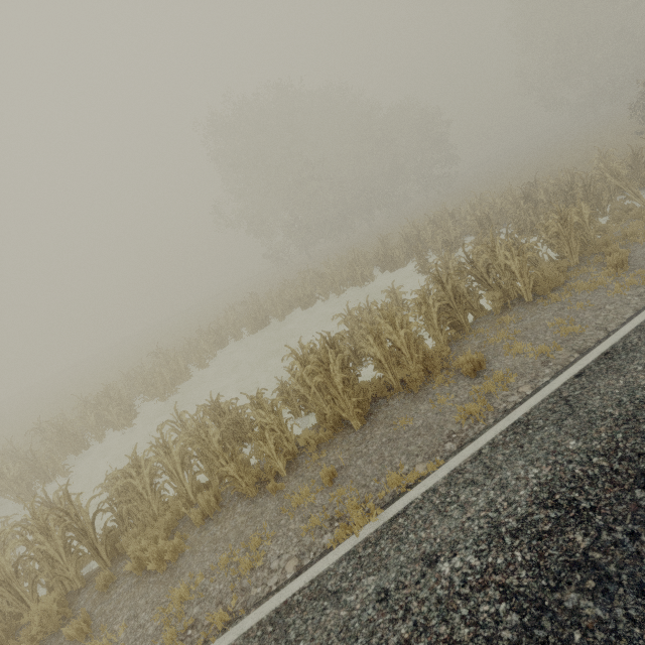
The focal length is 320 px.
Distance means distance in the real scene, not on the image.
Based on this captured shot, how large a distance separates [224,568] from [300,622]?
1896mm

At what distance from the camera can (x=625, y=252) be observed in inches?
298

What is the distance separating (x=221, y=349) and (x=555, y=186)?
60.6 ft

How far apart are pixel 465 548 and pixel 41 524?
736 cm

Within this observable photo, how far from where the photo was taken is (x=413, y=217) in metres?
32.7

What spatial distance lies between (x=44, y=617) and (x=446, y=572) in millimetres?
6573

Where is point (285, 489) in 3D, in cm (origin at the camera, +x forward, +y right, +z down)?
(601, -69, 311)

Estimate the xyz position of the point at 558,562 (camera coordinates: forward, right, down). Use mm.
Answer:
(3104, 2274, 2313)

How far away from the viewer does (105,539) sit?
20.8 ft

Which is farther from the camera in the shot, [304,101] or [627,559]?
[304,101]

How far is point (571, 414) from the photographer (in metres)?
4.55

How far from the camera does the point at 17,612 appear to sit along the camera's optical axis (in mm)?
5855

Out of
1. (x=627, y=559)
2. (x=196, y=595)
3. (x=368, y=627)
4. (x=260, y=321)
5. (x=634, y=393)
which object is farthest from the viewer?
(x=260, y=321)

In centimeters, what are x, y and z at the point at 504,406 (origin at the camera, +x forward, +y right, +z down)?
(546, 308, 142)

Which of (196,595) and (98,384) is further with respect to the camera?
(98,384)

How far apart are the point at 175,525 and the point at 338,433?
3.69 meters

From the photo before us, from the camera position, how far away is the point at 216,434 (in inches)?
290

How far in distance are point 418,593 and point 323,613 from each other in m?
1.13

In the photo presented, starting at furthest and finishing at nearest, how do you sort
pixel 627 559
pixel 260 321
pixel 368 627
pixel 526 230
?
pixel 260 321
pixel 526 230
pixel 368 627
pixel 627 559

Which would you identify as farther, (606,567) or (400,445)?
(400,445)

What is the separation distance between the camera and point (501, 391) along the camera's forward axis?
5840 millimetres

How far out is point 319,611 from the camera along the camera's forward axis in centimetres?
370

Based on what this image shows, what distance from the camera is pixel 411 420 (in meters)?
6.18
